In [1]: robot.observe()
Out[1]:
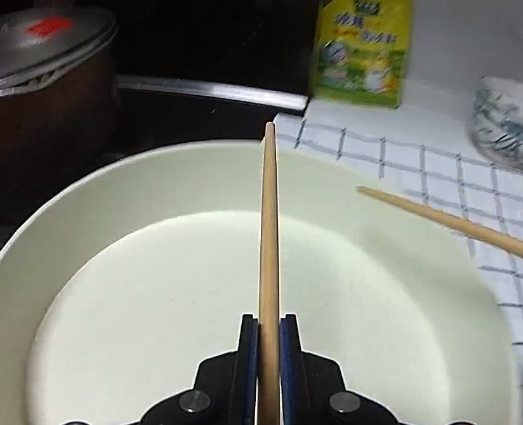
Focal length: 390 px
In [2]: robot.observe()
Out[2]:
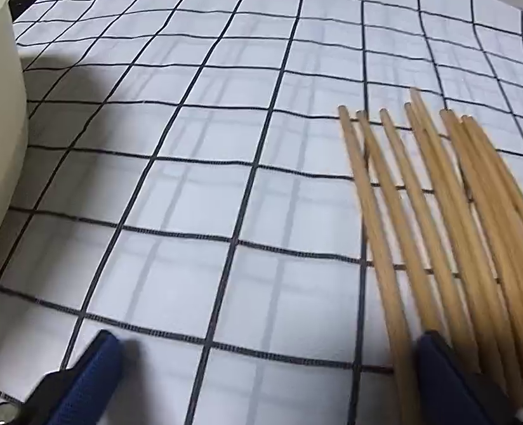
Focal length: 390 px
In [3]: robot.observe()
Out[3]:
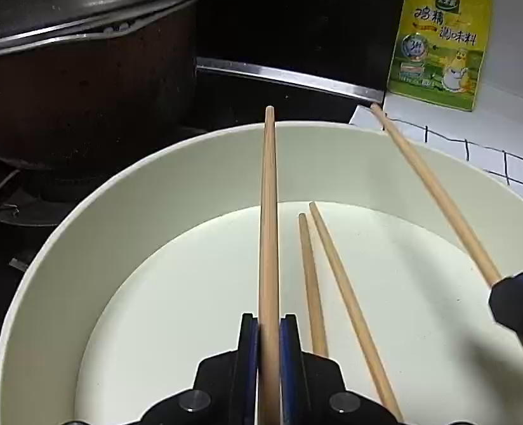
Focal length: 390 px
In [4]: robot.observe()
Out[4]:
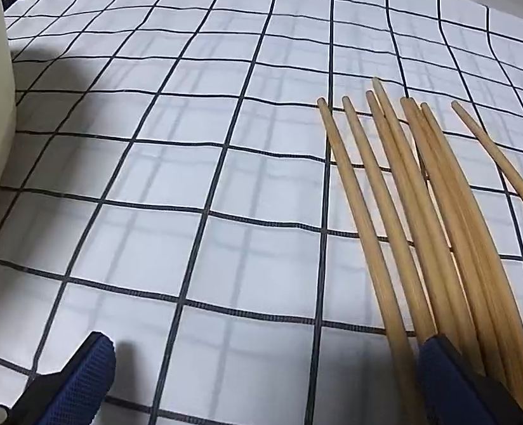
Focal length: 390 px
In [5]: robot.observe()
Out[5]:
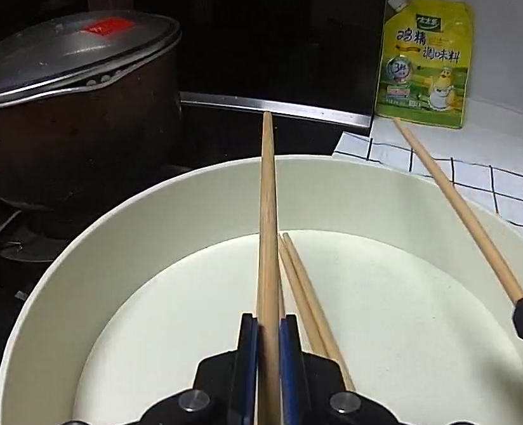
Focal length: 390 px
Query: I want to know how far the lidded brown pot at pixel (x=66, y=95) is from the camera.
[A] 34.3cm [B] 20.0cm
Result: B
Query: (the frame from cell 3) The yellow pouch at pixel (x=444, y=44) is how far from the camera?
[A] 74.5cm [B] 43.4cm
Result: B
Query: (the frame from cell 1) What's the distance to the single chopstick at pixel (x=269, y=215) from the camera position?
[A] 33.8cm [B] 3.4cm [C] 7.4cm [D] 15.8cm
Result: D
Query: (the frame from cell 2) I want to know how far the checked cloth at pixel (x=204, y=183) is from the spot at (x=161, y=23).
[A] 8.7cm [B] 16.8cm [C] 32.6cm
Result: B
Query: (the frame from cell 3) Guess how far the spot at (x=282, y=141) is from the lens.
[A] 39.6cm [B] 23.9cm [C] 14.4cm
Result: B
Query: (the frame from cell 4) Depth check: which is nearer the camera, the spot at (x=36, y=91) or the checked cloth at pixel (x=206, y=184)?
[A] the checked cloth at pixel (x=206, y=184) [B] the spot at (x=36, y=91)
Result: A
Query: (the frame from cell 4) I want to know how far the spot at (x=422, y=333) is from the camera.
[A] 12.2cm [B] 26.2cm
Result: A
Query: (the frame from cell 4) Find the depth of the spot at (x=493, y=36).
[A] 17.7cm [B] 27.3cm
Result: B
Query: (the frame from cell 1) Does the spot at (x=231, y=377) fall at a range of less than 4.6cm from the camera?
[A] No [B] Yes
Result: A
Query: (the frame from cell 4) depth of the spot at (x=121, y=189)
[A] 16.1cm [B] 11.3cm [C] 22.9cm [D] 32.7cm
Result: A
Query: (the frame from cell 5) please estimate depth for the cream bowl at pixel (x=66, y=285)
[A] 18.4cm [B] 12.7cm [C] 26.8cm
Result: A
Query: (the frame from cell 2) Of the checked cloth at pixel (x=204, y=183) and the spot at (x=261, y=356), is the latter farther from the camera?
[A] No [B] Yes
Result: A
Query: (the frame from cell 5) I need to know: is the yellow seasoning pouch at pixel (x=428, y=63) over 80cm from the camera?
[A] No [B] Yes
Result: A
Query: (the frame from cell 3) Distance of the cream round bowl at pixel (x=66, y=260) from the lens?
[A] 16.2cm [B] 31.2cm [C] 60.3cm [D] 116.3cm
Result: A
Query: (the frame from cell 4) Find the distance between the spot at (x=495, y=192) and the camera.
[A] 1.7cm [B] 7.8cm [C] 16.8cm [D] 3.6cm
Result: C
